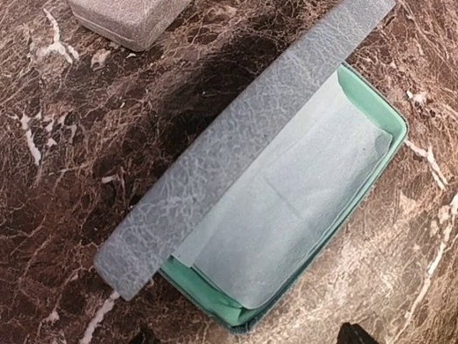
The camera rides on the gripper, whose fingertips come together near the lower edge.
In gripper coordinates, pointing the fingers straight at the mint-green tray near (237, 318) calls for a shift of 0.006 metres to the left and 0.042 metres down.
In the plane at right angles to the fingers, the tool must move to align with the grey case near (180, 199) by 0.020 metres to the left and 0.049 metres up.
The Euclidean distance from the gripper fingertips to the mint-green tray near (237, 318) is 0.063 metres.
